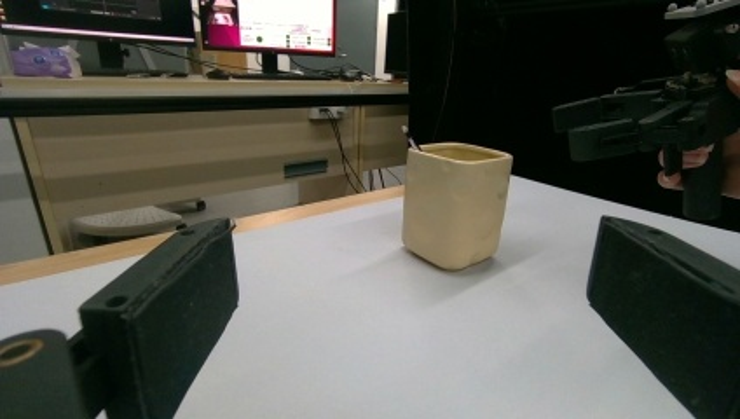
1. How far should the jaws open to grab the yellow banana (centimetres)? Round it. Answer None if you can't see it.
None
